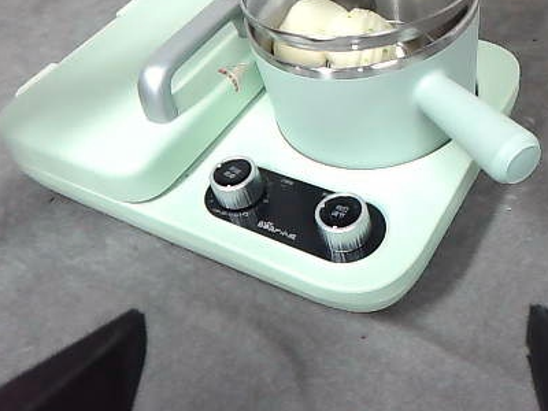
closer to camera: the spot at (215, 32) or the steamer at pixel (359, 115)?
steamer at pixel (359, 115)
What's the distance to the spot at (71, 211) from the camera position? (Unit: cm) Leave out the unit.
53.9
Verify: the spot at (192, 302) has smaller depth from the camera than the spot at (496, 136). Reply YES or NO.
NO.
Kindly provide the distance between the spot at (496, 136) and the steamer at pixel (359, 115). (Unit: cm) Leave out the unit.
9.0
